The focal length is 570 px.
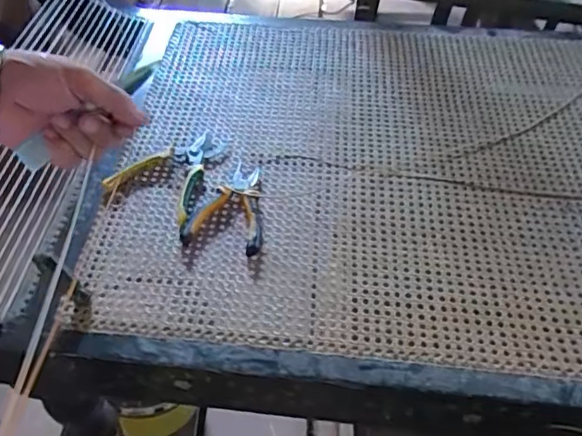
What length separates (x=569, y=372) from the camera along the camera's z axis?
25.13 inches

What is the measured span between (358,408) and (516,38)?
737 millimetres

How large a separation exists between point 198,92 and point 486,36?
53.4 centimetres

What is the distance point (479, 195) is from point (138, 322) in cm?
48.5

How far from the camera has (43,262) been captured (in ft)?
2.02

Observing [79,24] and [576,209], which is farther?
[79,24]

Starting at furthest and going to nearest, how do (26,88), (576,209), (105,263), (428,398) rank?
(576,209)
(105,263)
(428,398)
(26,88)

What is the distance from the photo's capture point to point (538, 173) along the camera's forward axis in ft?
2.74

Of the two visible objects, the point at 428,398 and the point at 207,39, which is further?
the point at 207,39

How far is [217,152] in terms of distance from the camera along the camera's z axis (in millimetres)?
830

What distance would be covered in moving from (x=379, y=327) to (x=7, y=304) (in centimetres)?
43.5

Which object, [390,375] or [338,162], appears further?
[338,162]

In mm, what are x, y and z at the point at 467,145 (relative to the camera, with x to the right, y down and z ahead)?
(262, -110, 870)

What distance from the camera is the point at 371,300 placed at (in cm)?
68.3

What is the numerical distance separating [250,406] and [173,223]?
249 mm

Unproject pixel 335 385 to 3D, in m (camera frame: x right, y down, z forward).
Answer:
(0.046, 0.177, 0.619)

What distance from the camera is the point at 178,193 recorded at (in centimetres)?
77.8

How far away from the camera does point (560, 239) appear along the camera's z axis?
75.9 cm

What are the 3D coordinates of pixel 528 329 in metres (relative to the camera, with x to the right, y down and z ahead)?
(0.264, 0.124, 0.670)

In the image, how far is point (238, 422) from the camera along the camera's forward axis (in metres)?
1.29

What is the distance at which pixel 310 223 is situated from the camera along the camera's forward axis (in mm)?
759

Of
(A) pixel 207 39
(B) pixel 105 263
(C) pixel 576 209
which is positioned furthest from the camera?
(A) pixel 207 39

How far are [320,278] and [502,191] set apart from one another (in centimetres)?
29.8
